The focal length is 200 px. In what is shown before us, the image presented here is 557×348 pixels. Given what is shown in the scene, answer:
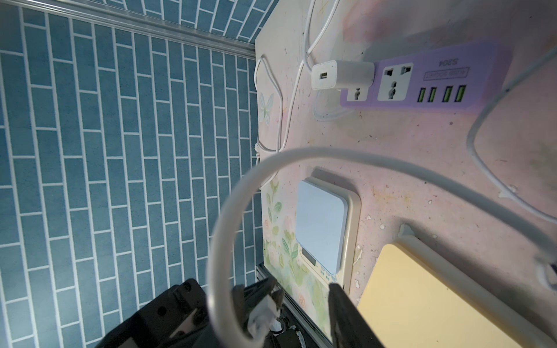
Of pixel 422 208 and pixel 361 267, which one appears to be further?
pixel 361 267

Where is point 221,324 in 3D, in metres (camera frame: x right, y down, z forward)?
(-0.021, 0.048, 0.069)

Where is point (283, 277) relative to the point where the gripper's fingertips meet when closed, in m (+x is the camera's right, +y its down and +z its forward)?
(0.008, 0.204, 0.453)

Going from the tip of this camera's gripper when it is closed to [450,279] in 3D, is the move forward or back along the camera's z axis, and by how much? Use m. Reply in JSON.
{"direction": "forward", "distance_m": 0.089}

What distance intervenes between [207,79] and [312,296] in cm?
64.9

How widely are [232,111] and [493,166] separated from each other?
645mm

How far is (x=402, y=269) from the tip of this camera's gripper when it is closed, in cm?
18.4

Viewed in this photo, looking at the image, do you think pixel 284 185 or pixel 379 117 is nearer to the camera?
pixel 379 117

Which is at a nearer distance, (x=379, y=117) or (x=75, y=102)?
(x=379, y=117)

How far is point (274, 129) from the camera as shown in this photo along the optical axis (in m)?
0.538

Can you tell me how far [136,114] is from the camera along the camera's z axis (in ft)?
1.772

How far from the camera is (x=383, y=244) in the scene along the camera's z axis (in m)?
0.270

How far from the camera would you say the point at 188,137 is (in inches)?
23.99

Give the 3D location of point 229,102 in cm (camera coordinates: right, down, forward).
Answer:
(-17.3, -24.7, 66.4)

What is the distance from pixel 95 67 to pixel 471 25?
0.727 metres

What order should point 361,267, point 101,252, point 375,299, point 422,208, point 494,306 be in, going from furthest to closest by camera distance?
point 101,252
point 361,267
point 375,299
point 422,208
point 494,306

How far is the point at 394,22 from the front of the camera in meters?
0.241

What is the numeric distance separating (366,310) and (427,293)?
0.309ft

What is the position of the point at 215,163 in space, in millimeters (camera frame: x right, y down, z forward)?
(-217, -52, 655)

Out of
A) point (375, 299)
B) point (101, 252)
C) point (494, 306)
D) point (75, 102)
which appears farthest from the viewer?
point (101, 252)

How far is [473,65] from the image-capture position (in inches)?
6.24

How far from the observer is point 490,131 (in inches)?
6.79

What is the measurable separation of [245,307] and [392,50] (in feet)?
0.992

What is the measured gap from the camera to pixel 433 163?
212mm

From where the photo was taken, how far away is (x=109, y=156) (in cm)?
51.9

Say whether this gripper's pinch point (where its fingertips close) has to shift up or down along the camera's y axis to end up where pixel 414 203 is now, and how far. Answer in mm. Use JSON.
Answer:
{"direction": "up", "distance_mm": 25}

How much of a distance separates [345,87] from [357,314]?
21.8cm
